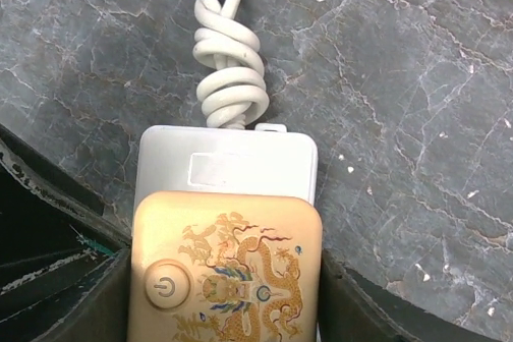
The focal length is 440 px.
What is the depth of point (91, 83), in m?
0.23
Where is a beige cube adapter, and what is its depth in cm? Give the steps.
Position in the image: (227, 247)
Edges: (132, 285), (317, 295)
Apparent size = sqrt((317 - 132)^2 + (295 - 285)^2) = 185 px
True size ≈ 5.3 cm
Depth = focal length * true size / apparent size = 440 * 5.3 / 185 = 12.6 cm
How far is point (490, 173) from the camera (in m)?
0.20
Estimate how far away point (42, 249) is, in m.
0.14
